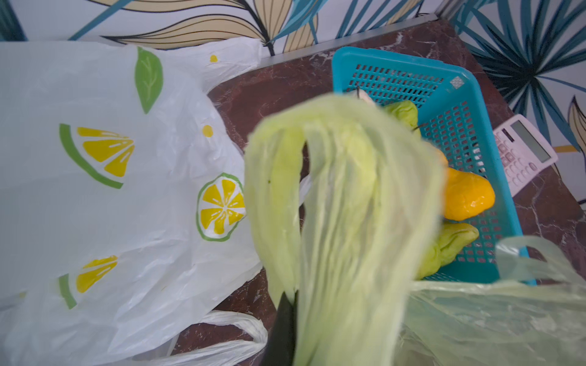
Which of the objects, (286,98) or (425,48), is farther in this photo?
(425,48)

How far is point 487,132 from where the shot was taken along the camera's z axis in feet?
1.071

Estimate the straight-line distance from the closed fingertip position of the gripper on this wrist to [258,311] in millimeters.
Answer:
238

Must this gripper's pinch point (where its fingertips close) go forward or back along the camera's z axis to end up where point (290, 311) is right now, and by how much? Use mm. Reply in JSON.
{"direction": "back", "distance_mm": 17}

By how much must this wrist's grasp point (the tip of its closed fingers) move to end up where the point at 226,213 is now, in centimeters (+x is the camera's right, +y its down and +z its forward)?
(-6.4, -2.2, 10.5)

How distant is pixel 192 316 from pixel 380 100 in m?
0.425

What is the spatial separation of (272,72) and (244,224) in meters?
0.311

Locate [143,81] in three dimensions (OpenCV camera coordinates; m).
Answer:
(-0.137, -0.086, 0.189)

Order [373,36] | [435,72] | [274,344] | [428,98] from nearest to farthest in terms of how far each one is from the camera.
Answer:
[274,344], [435,72], [428,98], [373,36]

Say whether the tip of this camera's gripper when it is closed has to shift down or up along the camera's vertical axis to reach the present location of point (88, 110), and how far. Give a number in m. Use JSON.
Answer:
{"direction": "up", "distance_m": 0.108}

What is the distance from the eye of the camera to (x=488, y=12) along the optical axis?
523 mm

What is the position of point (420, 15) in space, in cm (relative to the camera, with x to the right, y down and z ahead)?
(35.8, -43.6, 57.1)

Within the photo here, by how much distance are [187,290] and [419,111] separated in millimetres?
484

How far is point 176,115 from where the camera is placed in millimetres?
202

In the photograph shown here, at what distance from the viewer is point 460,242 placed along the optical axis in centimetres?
29.9

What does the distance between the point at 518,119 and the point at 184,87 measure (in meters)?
0.651

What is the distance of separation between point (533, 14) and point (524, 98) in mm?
171

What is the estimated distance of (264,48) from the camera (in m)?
0.419

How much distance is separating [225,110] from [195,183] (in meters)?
0.204

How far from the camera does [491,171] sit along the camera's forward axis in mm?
316

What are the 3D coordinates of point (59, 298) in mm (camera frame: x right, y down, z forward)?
(-210, 98, 184)

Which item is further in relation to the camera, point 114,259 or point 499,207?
point 499,207

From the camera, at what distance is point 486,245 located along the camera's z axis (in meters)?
0.313

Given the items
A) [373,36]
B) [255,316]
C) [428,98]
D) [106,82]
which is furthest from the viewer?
[373,36]

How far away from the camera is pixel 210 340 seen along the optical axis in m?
0.273

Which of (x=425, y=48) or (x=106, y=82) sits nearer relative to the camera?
(x=106, y=82)

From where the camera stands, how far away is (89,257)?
0.596 ft
